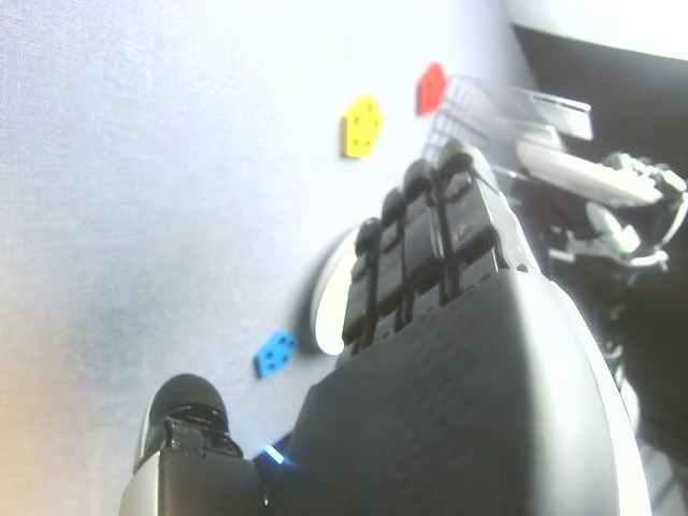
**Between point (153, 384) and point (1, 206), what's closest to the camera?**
point (1, 206)

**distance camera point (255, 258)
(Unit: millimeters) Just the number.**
301

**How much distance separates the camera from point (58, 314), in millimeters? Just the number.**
201

